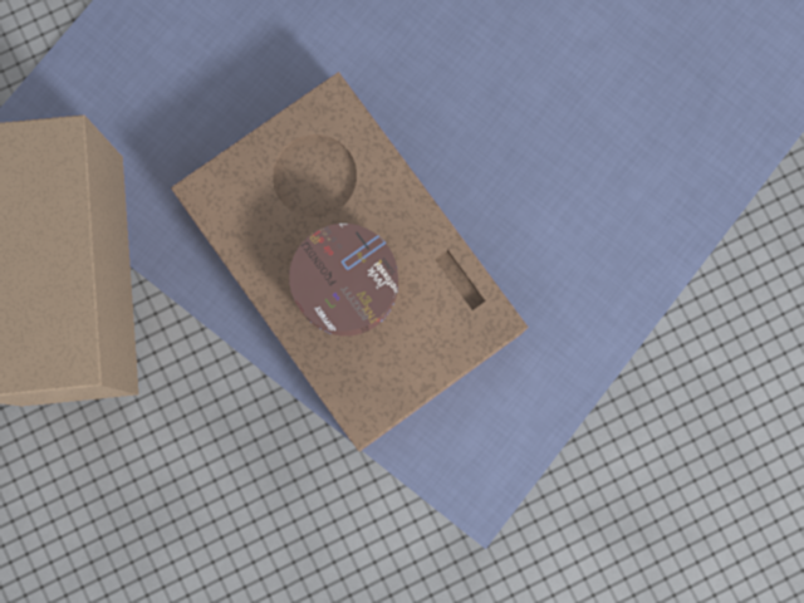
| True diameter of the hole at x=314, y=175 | 4 cm |
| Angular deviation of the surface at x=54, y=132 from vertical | 90 degrees |
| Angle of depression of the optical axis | 82 degrees |
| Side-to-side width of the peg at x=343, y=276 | 5 cm |
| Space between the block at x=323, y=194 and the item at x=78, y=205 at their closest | 3 cm |
